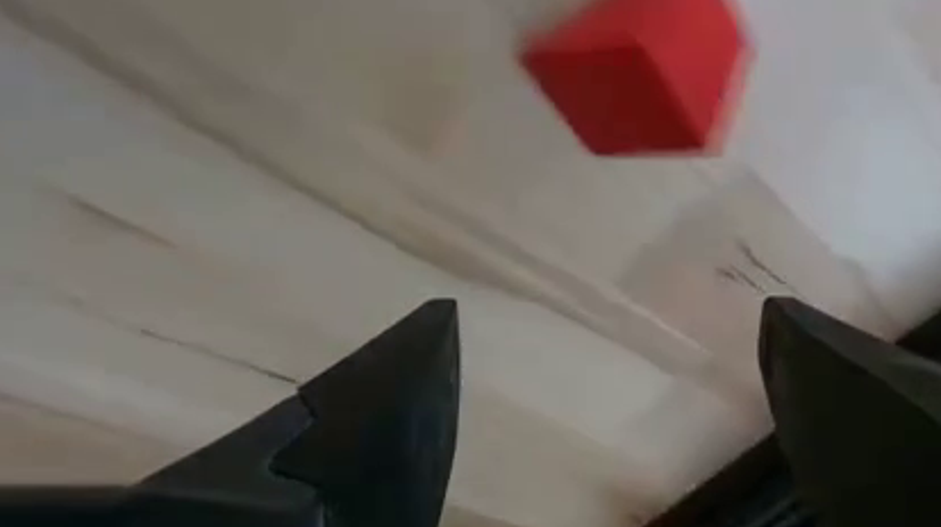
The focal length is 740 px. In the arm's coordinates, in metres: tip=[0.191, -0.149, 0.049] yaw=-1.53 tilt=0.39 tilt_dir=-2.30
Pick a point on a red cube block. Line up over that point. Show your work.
Red cube block: pixel (635, 67)
Going straight down, the gripper lands at: (525, 137)
Gap right in the picture ≈ 0.016 m
Gap up in the picture ≈ 0.021 m
Picture right, in the arm's axes = (cos(yaw), sin(yaw)) = (cos(-1.53), sin(-1.53)) = (0.041, -0.999)
Picture up, in the arm's axes = (-sin(yaw), cos(yaw)) = (0.999, 0.041)
Move = gap right · picture right + gap up · picture up = 0.016 · (0.041, -0.999) + 0.021 · (0.999, 0.041) = (0.022, -0.015) m
Target = tip + move = (0.191, -0.149) + (0.022, -0.015) = (0.213, -0.164) m
Distance to move = √(0.022² + (-0.015)²) = 0.027 m
Lined up already (within 0.02 m)? 0.027 ≥ 0.02, so no
